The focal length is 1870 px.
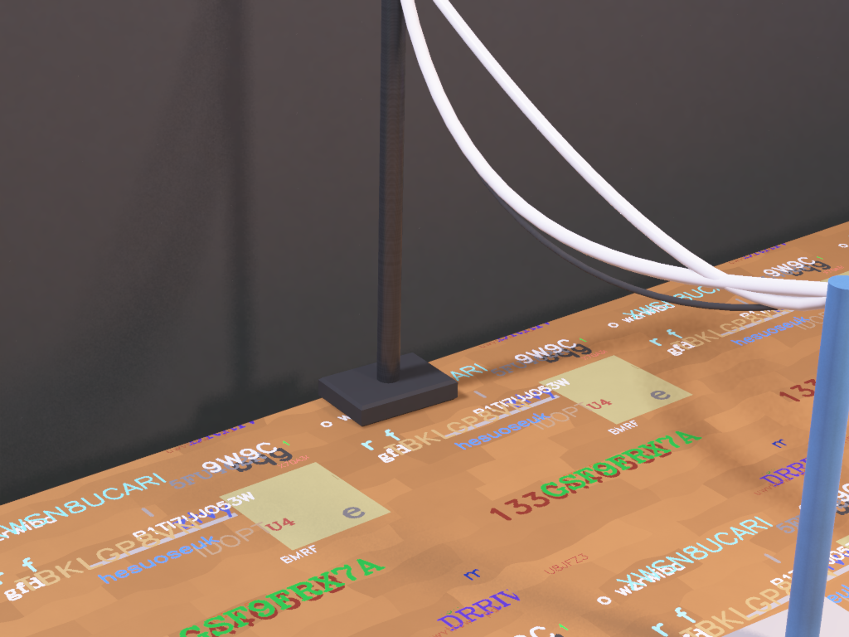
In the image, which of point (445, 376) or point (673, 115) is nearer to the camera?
point (445, 376)

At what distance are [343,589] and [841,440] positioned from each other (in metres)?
0.288

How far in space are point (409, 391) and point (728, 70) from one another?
1.644 feet

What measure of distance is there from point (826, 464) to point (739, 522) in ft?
0.688

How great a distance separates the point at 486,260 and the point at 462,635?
0.509 m

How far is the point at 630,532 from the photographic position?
107.3 centimetres

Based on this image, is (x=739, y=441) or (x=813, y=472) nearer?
(x=813, y=472)

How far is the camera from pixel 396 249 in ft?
3.833

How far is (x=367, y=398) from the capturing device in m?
1.186

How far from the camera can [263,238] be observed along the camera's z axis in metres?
1.290

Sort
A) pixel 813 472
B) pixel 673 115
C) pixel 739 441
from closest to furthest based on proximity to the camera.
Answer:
pixel 813 472 → pixel 739 441 → pixel 673 115

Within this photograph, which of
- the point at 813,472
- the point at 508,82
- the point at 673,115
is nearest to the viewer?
the point at 813,472

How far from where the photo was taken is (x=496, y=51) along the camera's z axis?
4.493 feet

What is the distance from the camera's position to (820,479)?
885 mm

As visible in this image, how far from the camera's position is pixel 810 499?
35.12 inches

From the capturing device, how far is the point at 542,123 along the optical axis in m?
1.011

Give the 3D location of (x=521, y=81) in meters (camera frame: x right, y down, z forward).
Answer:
(0.072, -0.177, 1.396)

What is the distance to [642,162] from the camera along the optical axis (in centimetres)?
151.3

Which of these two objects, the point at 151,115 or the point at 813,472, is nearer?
the point at 813,472

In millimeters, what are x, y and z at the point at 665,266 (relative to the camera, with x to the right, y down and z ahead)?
(123, -26, 954)

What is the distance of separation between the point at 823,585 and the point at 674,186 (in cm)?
68.0

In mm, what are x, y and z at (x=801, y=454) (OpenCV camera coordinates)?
(234, 84, 1163)

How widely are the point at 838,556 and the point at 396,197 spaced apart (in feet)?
1.117
